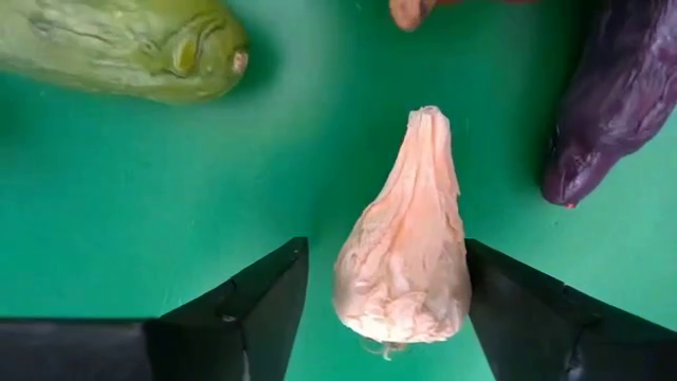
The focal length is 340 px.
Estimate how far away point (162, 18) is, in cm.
7.1
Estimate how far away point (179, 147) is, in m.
0.112
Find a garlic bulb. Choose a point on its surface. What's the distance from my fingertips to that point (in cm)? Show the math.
Where the fingertips would meet: pixel (373, 254), depth ~ 11.0 cm
Garlic bulb: pixel (400, 270), depth ~ 8.6 cm
Ahead = object depth - fingertip depth = 8.6 - 11.0 = -2.4 cm
Right of the fingertips ~ 0.5 cm
Down from the fingertips ~ 0.0 cm
Distance = sqrt(ahead**2 + right**2 + down**2) = sqrt((-2.4)**2 + 0.5**2 + 0.0**2) = 2.5 cm
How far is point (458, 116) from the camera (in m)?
0.107
